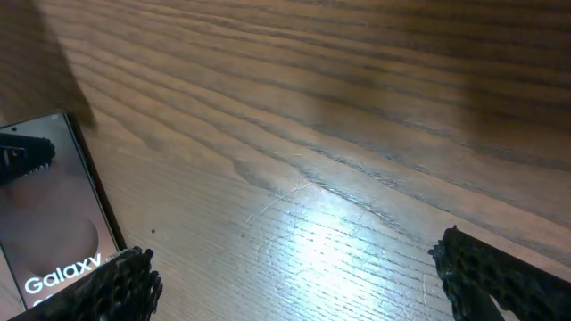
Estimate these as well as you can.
whats closer to the camera point column 90, row 166 or point column 267, row 283
Looks like point column 267, row 283.

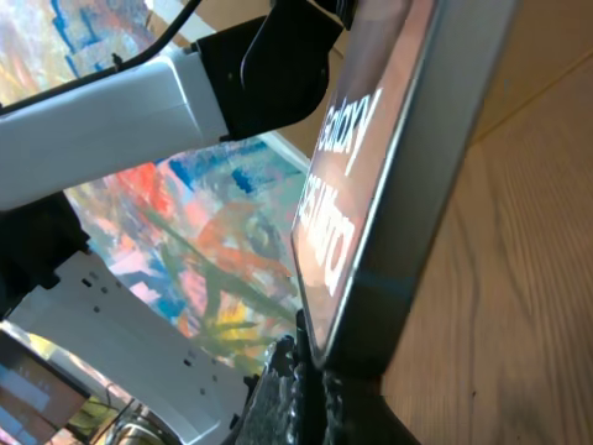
whats closer to the camera point column 134, row 204 or point column 32, row 297
Looks like point column 32, row 297.

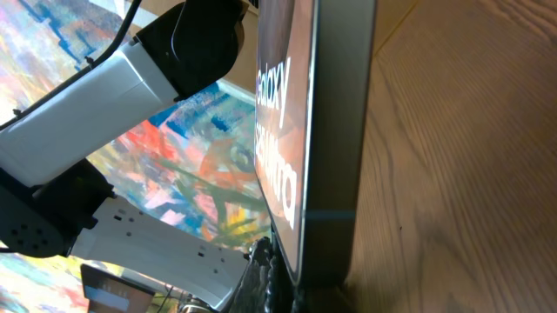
whats closer to the camera point column 488, row 267 or point column 458, row 116
Looks like point column 488, row 267.

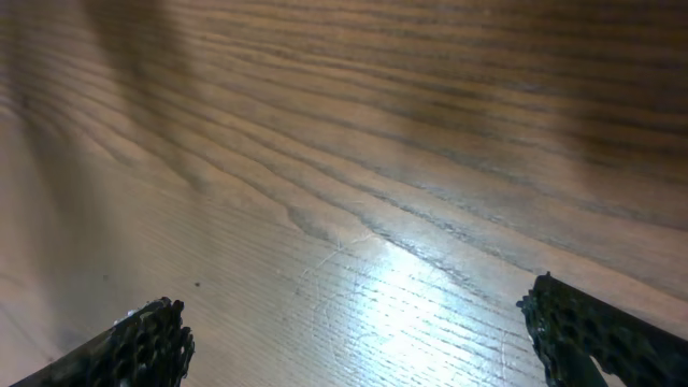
whats closer to the camera point column 147, row 294 or point column 518, row 241
Looks like point column 518, row 241.

